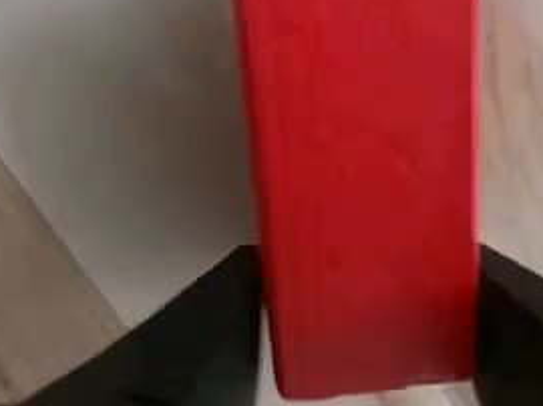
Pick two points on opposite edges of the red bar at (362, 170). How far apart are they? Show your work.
Actual span ≈ 2.8 cm
Edge pixels: (256, 179), (476, 162)
Span in the image = √((476 - 256)² + (179 - 162)²) = 221 px
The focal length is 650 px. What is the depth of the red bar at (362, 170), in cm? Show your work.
Depth = focal length × actual span / span in the image = 650 × 2.8 / 221 = 8.2 cm
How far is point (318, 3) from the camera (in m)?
0.07
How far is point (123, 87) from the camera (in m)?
0.10
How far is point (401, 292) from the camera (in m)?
0.09
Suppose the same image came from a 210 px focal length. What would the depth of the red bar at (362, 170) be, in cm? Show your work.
Depth = focal length × actual span / span in the image = 210 × 2.8 / 221 = 2.7 cm
